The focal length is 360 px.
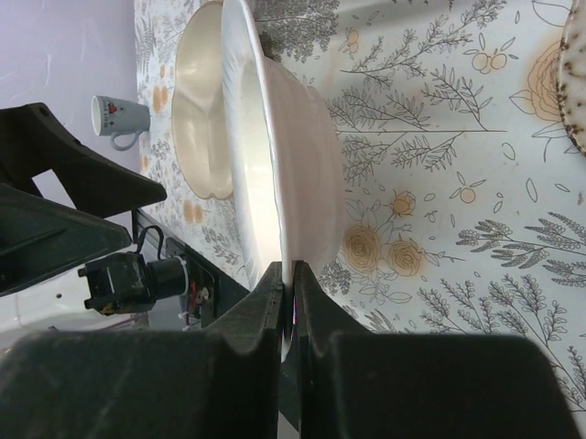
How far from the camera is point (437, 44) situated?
0.222 metres

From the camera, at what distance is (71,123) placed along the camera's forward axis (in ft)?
2.279

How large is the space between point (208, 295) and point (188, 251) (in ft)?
0.316

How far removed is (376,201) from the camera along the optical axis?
274 millimetres

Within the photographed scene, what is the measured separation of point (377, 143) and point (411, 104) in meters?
0.037

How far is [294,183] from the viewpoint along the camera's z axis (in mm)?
130

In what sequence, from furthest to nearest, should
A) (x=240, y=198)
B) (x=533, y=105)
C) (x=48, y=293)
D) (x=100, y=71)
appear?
(x=100, y=71), (x=48, y=293), (x=240, y=198), (x=533, y=105)

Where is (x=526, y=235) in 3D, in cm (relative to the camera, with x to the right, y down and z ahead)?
(12.8, 0.7, 19.5)

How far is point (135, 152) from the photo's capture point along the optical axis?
2.517ft

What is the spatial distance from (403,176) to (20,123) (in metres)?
0.283

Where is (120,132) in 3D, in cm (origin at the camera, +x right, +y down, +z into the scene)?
(-31.0, -16.4, 64.1)

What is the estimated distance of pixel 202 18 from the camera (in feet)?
1.272

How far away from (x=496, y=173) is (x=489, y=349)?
201 millimetres

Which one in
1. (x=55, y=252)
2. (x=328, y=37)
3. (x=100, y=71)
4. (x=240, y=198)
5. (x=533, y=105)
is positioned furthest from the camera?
(x=100, y=71)

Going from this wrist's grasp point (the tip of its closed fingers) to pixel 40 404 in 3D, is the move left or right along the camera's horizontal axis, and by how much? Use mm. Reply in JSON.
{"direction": "left", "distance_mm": 20}

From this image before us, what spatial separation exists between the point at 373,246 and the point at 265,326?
0.211 meters

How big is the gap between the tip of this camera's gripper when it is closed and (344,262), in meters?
0.166

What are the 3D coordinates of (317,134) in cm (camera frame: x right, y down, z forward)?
(1.0, -3.7, 15.2)

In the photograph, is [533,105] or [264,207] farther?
[264,207]

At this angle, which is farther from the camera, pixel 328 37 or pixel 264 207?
pixel 328 37

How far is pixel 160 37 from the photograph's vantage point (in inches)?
22.98

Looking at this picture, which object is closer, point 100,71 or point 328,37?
point 328,37

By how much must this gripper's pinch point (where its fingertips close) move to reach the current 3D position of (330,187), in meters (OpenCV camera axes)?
(0.017, -0.035, 0.007)

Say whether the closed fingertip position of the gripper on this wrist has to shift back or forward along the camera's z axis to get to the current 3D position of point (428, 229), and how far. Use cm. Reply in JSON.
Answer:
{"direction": "forward", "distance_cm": 9.3}

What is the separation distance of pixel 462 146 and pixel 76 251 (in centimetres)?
24.2

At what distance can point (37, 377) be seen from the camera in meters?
0.032

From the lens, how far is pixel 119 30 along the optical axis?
0.698m
